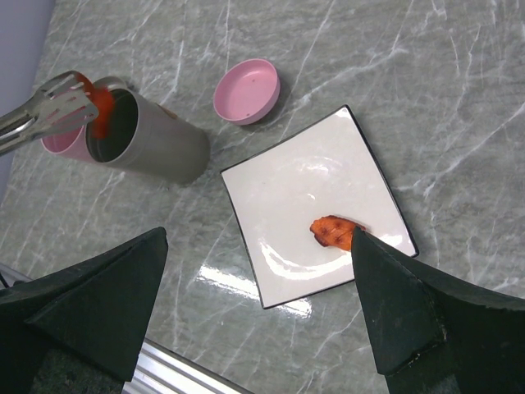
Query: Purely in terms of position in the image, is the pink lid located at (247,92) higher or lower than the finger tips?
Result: Higher.
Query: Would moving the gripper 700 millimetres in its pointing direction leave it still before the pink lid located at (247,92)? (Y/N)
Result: N.
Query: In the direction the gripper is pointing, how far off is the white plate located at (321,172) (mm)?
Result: Approx. 228 millimetres.
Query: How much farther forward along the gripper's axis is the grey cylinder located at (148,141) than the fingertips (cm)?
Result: Approx. 24.4 centimetres.
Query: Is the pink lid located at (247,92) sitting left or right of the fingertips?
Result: Left.
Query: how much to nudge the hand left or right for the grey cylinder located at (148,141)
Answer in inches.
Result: Left 6.1 inches.
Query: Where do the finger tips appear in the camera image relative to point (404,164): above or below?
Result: Below.
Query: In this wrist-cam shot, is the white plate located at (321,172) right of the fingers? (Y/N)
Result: Y.
